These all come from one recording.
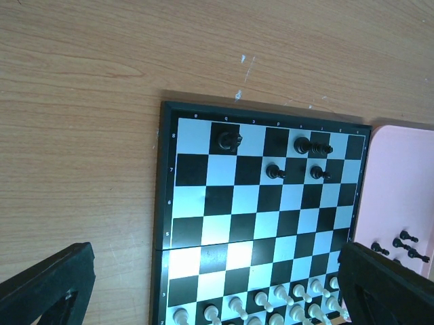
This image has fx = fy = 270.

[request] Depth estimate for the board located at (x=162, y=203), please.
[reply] 25.0 centimeters, roughly.
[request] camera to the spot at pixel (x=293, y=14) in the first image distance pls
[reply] The spot at pixel (x=293, y=14) in the first image sits about 29.1 centimeters away.
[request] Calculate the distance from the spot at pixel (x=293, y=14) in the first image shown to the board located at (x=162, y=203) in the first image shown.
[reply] 24.7 centimeters or so.
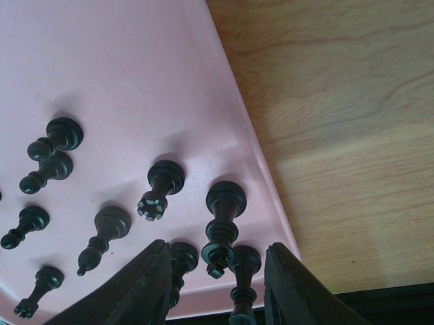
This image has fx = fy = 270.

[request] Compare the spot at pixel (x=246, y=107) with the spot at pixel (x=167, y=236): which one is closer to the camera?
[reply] The spot at pixel (x=246, y=107) is in front.
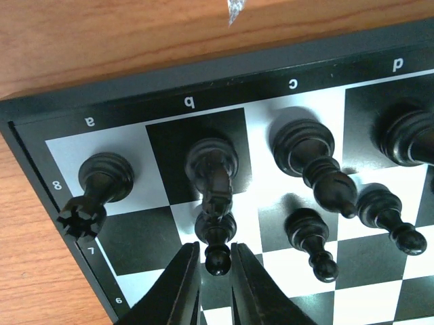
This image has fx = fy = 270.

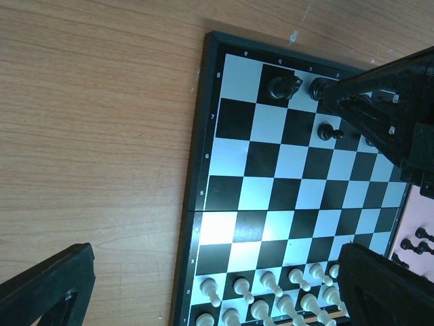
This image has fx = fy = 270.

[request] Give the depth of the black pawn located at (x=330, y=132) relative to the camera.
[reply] 24.2 centimeters from the camera.
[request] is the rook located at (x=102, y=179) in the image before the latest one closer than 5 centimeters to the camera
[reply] no
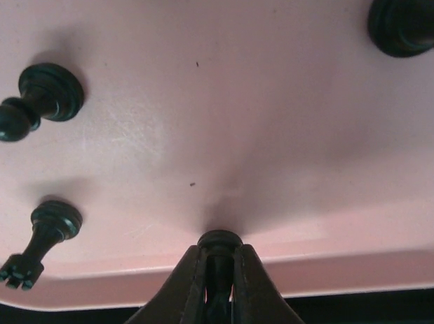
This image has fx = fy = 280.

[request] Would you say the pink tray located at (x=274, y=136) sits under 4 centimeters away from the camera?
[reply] no
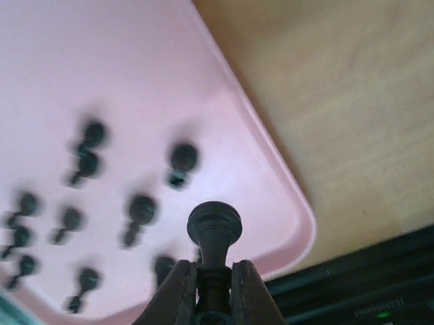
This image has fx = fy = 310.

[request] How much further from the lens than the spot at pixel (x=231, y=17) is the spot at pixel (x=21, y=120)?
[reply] The spot at pixel (x=21, y=120) sits 2.6 centimeters further back.
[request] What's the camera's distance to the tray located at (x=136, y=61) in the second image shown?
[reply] The depth is 10.4 centimeters.
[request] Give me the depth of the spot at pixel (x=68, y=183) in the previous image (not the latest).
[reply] I'd estimate 9.6 centimeters.
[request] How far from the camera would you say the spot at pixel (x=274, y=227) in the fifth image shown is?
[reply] Roughly 10.2 centimeters.
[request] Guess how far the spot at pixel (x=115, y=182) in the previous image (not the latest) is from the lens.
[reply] Approximately 9.4 centimeters.
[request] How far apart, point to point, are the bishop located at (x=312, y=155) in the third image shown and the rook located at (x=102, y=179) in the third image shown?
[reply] Somewhere around 6.1 centimeters.
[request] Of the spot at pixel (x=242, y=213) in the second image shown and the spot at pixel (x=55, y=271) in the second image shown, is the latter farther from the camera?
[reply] yes
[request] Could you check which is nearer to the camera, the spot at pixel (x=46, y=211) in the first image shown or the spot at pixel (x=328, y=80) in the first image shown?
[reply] The spot at pixel (x=46, y=211) in the first image shown is closer to the camera.
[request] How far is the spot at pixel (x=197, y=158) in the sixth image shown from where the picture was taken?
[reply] I'd estimate 16.9 centimeters.
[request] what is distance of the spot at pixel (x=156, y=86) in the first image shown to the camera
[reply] I'd say 24.5 centimeters.
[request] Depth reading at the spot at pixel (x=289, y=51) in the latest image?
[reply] Roughly 14.8 centimeters.
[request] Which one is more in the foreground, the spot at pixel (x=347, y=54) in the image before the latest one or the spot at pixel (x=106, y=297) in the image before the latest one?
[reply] The spot at pixel (x=347, y=54) in the image before the latest one is closest.
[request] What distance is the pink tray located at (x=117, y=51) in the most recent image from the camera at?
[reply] Around 15.0 centimeters.
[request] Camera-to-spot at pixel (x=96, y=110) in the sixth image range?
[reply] Roughly 16.4 centimeters.
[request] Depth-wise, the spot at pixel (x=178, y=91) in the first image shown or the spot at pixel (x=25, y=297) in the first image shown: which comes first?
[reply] That's the spot at pixel (x=25, y=297) in the first image shown.
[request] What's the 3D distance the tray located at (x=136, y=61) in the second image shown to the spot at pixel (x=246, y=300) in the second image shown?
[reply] It comes to 11.5 centimeters.
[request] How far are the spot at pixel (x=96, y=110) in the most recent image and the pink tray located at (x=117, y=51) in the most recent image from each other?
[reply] Looks like 3.4 centimeters.
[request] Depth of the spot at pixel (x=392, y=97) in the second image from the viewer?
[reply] About 10.3 centimeters from the camera.
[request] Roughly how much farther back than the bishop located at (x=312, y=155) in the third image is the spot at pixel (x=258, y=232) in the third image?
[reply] Approximately 3.1 centimeters.
